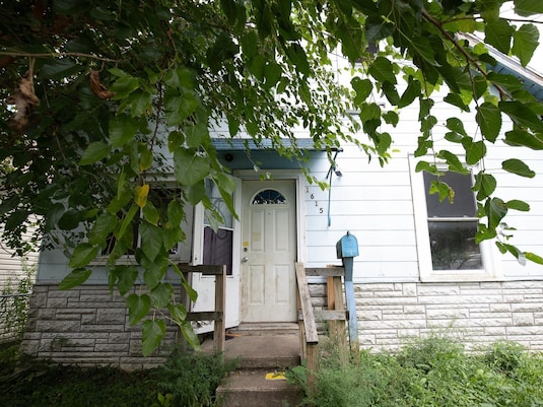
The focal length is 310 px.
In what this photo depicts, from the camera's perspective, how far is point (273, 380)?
2927mm

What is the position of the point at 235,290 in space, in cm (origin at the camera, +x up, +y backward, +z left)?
(-118, -423, 47)

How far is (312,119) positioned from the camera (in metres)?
2.37

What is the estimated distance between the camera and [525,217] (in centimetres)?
413

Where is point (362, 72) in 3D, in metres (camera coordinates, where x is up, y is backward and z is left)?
(0.93, -2.16, -0.66)

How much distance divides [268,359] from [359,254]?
1820 millimetres

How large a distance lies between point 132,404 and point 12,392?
60.4 inches

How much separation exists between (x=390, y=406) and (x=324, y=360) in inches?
26.7

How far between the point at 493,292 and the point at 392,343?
5.07 feet

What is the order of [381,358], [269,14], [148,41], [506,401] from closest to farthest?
[269,14], [148,41], [506,401], [381,358]

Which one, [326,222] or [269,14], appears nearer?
[269,14]

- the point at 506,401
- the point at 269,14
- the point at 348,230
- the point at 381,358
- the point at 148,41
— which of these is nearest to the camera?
the point at 269,14

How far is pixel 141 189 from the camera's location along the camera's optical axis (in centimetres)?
72

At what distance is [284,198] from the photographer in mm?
4672

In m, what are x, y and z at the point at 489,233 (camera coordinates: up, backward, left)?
(-0.10, -0.96, -0.71)

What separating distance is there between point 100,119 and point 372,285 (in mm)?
3740

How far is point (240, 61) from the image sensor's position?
195cm

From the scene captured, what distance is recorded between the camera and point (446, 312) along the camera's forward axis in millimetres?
3917

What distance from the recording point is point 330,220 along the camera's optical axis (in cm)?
429

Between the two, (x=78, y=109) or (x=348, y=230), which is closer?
(x=78, y=109)

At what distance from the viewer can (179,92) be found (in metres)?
0.70

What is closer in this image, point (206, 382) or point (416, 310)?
point (206, 382)

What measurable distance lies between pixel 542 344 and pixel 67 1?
5594mm
